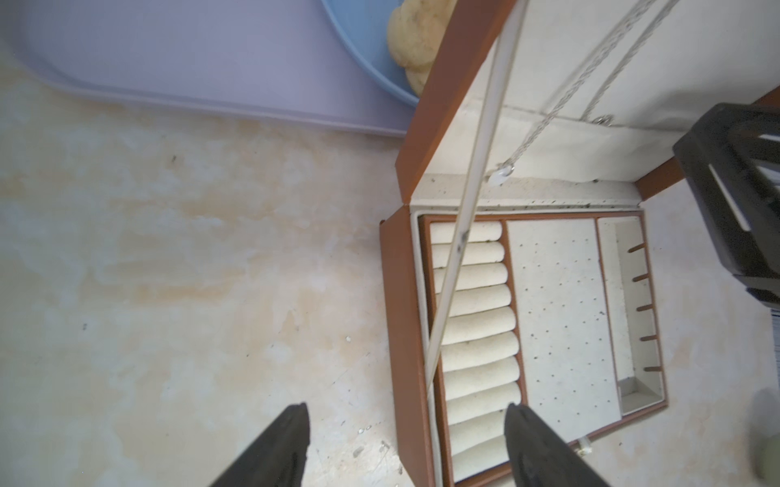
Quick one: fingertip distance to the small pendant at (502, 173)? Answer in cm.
14.0
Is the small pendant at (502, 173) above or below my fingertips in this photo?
above
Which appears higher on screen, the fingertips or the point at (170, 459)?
the fingertips
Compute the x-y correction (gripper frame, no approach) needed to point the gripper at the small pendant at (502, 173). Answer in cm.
right 6.5 and up 5.5
